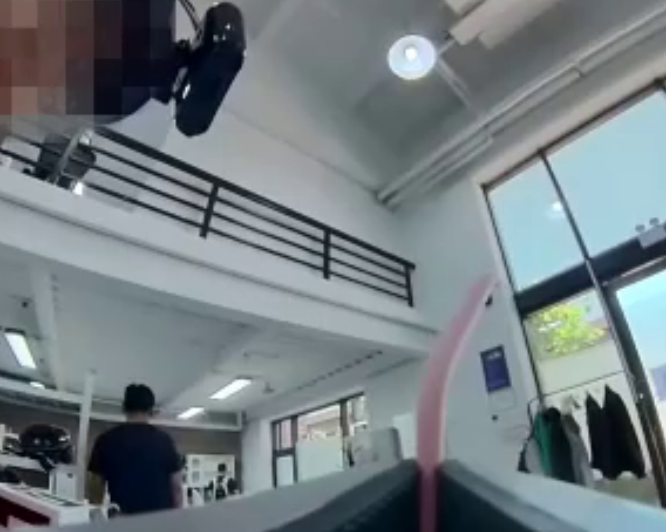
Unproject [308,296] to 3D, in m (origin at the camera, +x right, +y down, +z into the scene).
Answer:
(-0.233, 0.283, 3.368)

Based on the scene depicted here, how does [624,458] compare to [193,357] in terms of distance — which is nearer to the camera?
[624,458]

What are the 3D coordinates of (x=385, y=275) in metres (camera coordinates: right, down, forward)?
(0.646, 0.116, 4.372)

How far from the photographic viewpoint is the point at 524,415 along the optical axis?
9.148 ft

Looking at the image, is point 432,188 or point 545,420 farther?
point 432,188

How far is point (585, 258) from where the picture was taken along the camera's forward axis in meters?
2.97

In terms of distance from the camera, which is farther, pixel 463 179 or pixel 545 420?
pixel 463 179

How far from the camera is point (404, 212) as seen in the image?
5125 mm

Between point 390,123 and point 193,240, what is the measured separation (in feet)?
11.84

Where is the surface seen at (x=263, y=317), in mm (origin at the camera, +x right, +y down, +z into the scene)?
(-598, 435, 3091)

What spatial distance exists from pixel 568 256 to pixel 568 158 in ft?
4.31

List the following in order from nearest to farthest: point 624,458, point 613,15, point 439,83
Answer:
point 624,458 → point 613,15 → point 439,83

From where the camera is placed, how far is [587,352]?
8.895 ft

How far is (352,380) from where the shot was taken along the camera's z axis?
4982mm

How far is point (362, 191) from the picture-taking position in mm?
4973

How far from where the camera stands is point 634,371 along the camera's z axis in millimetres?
2287

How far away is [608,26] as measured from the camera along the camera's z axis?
294.1 cm

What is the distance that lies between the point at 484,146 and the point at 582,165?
4.032 ft

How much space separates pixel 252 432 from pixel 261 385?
3212mm

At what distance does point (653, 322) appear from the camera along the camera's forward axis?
7.511 ft

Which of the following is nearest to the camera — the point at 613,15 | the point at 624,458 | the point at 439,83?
the point at 624,458

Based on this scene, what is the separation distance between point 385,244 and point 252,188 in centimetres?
180.9

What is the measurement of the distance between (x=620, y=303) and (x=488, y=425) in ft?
5.88
